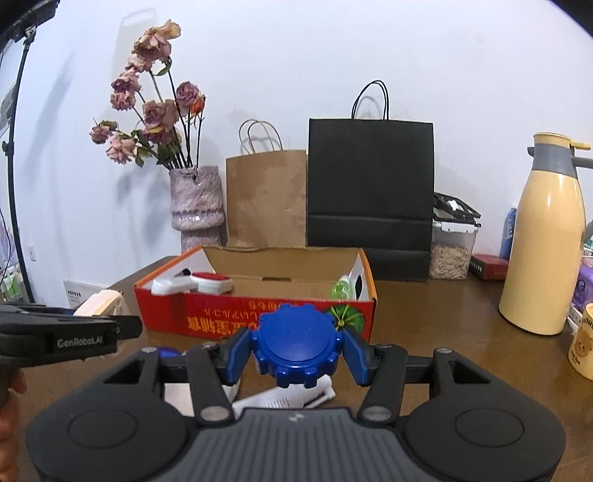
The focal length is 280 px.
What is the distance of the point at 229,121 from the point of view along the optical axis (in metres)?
0.64

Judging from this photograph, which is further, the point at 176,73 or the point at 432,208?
the point at 176,73

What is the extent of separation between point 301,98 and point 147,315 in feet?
1.91

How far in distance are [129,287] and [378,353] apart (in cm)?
59.1

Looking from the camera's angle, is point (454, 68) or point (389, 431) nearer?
point (389, 431)

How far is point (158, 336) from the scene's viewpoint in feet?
1.17

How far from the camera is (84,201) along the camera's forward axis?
82.2cm

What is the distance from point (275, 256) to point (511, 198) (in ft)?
2.06

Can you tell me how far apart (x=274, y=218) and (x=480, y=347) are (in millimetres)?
486

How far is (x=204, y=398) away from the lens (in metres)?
0.06

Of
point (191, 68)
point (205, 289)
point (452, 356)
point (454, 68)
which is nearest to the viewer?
point (452, 356)

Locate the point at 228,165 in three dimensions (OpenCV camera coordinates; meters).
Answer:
(-0.175, -0.257, 0.645)

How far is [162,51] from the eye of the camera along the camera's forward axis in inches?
13.12

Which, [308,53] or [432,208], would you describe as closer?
[432,208]

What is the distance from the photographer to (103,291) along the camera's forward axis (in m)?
0.18

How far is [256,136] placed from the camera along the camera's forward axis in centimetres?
63.7

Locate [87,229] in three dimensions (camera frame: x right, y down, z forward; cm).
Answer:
(-84.2, -15.4, 85.9)

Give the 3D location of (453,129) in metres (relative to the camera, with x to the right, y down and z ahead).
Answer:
(0.378, -0.337, 0.532)

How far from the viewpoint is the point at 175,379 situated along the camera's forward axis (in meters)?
0.09

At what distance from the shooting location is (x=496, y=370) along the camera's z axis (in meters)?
0.26

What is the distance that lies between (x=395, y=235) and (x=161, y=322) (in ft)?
1.49

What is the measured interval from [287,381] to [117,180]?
951mm

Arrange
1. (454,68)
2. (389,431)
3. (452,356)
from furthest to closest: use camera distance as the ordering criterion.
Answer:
(454,68)
(452,356)
(389,431)
